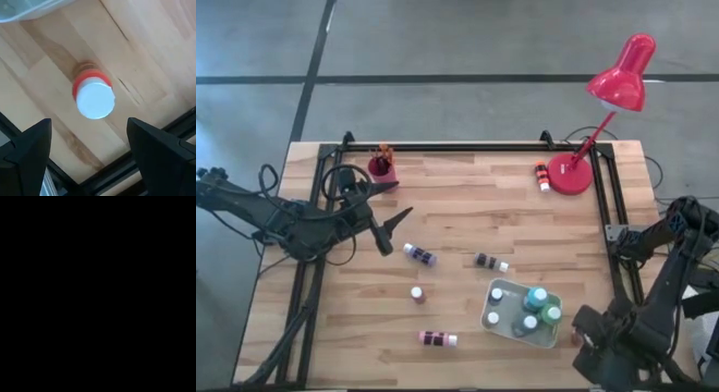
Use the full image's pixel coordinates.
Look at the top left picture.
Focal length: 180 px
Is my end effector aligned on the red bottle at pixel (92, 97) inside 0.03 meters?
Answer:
yes
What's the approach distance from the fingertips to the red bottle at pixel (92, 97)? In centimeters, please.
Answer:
1.7
